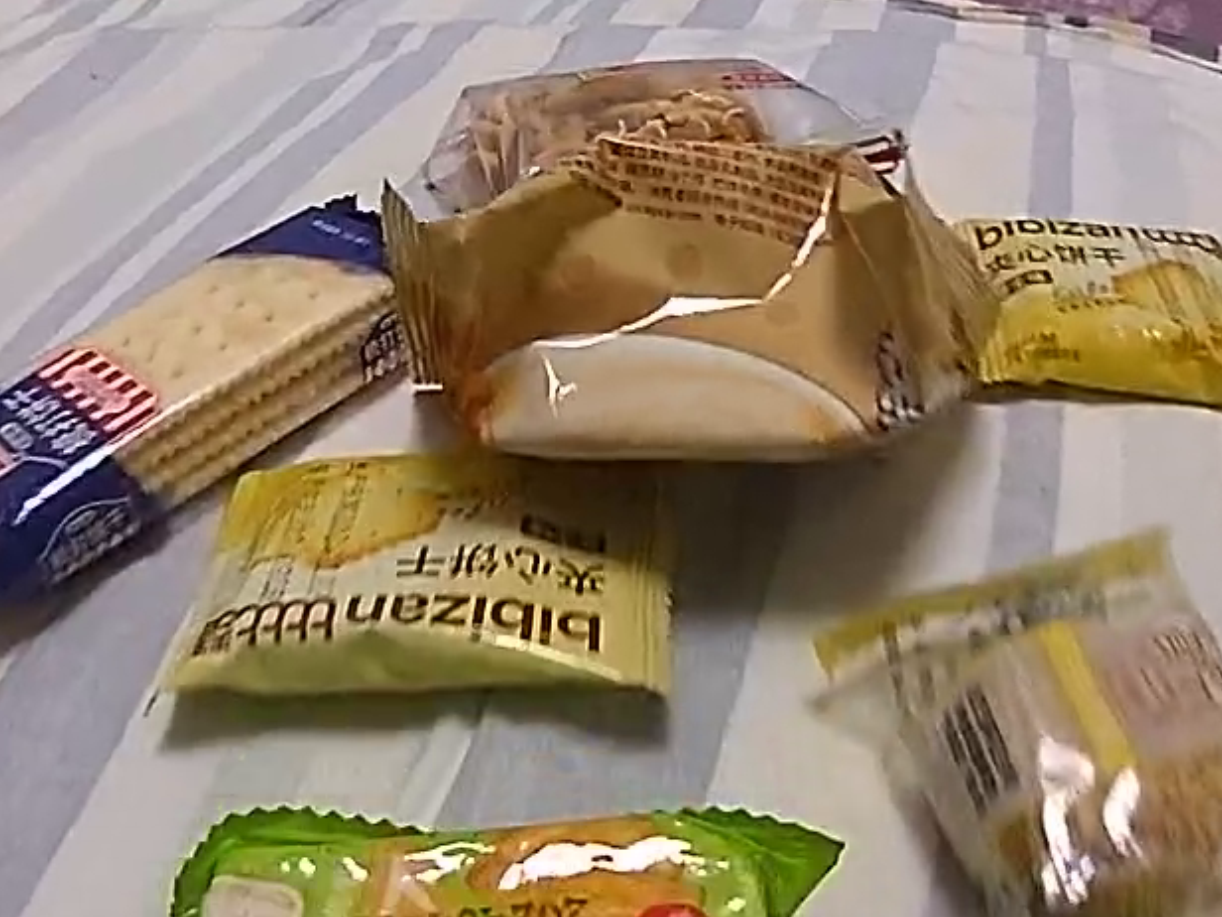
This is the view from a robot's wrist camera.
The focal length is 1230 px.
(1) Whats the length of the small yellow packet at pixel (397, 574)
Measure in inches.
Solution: Probably 2.8 inches.
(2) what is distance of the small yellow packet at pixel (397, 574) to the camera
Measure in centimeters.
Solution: Looks like 17.5 centimeters.
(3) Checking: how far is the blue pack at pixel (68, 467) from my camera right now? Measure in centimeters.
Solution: Approximately 19.5 centimeters.
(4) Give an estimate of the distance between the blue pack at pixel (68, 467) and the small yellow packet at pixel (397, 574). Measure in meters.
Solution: About 0.064 meters, straight-line.
